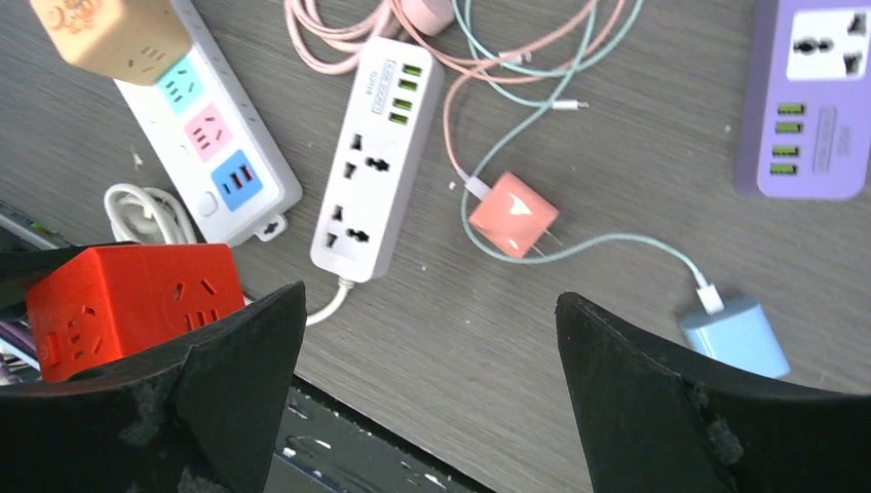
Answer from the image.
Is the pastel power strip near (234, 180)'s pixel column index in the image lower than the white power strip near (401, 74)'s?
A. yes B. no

A. yes

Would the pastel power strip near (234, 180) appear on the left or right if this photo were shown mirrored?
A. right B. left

A. right

